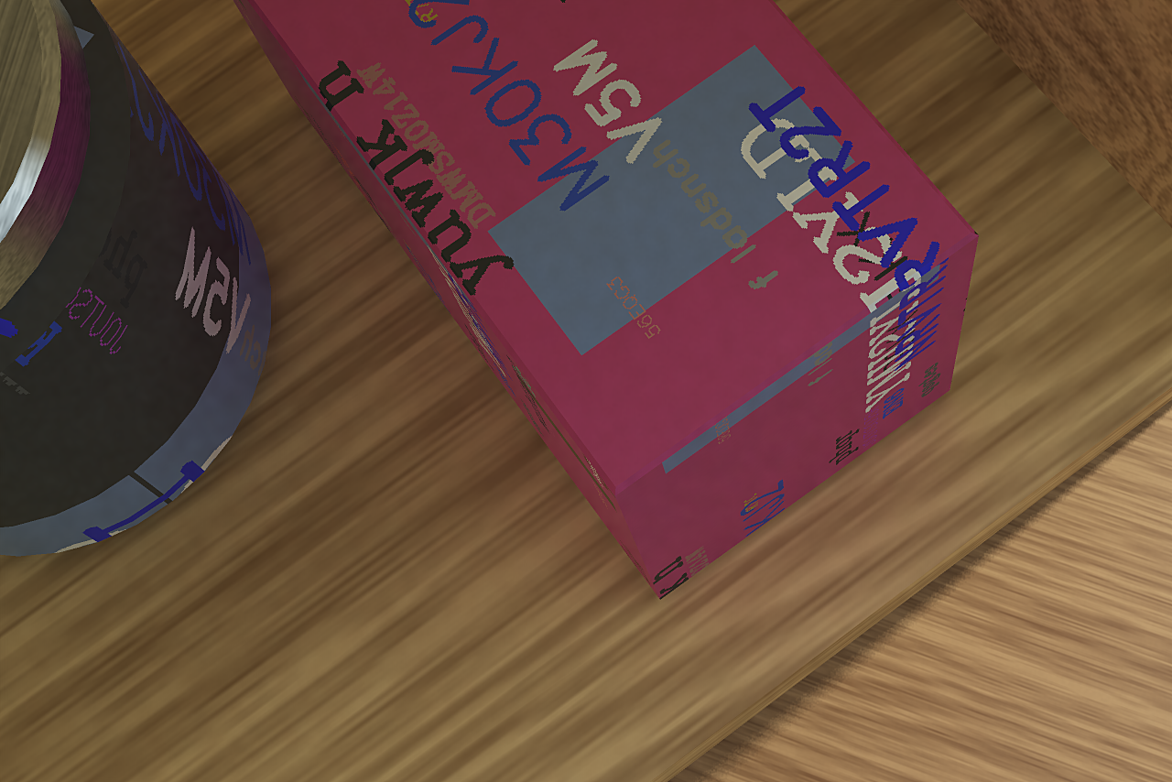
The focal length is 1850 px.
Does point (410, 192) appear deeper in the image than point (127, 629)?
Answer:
No.
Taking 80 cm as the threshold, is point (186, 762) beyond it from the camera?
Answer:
No.
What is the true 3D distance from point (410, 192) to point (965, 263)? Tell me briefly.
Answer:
Close to 8.3 cm.
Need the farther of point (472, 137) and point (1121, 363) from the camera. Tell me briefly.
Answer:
Point (1121, 363) is deeper.
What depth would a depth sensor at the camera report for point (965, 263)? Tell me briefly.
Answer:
Its depth is about 27.2 cm.
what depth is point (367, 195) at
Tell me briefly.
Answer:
Estimated at 34.4 cm.
